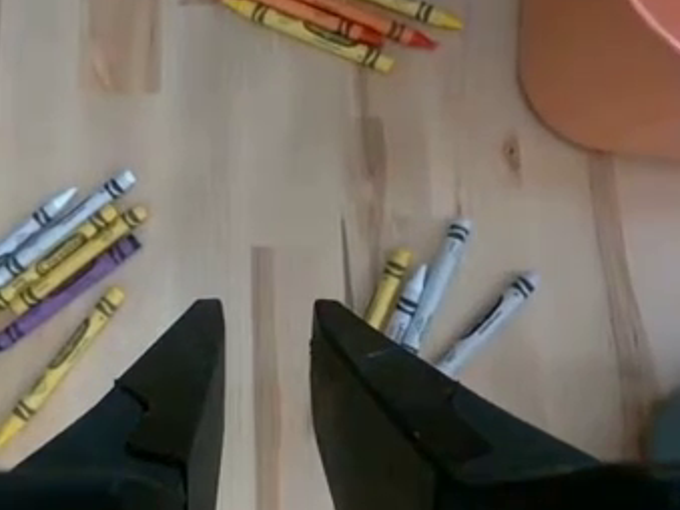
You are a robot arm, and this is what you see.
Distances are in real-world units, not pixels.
distance the spot at (255, 233) to the spot at (364, 400): 0.236 m
distance camera to the spot at (364, 400): 0.082 m
range to the spot at (255, 233): 0.312 m
distance from camera to the spot at (289, 264): 0.312 m
